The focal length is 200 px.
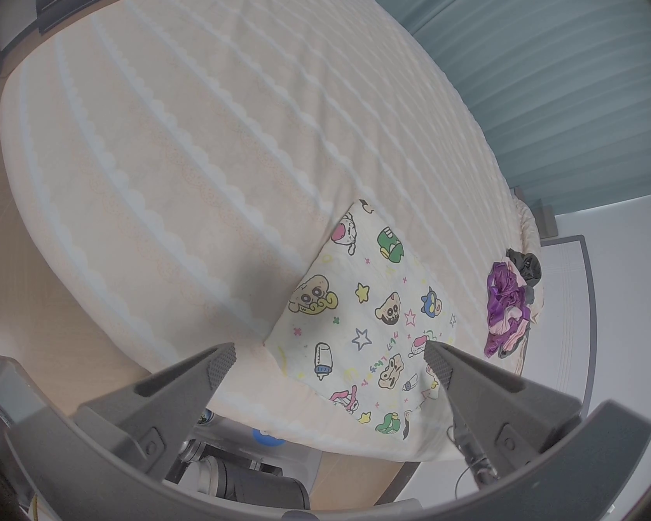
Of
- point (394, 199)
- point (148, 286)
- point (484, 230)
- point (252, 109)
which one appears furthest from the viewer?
point (484, 230)

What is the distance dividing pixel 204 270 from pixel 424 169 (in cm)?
43.5

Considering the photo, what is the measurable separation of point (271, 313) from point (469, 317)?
471 mm

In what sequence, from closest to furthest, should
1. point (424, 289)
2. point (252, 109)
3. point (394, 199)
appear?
point (252, 109)
point (424, 289)
point (394, 199)

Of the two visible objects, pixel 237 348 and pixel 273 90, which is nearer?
pixel 237 348

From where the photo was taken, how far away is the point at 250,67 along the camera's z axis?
204 mm

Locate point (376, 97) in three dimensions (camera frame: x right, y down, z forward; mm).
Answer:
(106, -334, 333)

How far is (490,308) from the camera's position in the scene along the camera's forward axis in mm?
494

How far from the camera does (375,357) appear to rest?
0.714 feet

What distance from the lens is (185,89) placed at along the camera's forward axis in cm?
16.1

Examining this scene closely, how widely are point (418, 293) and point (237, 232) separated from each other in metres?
0.248

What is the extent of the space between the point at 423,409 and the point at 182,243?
45.3 centimetres

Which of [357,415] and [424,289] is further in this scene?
[424,289]

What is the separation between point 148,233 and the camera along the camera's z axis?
0.146m

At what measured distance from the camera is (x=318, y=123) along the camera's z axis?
0.251m

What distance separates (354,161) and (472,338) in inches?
19.94

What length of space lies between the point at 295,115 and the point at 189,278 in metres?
0.241

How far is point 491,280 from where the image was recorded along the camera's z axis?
0.504 meters

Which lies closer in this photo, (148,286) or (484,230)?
(148,286)

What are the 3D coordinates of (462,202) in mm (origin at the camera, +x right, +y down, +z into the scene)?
(368, -151, 463)

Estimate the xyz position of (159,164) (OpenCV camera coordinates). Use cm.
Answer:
(-16.5, -9.2, 15.2)

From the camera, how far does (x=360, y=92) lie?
0.310 metres

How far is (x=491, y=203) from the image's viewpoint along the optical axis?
63.6cm
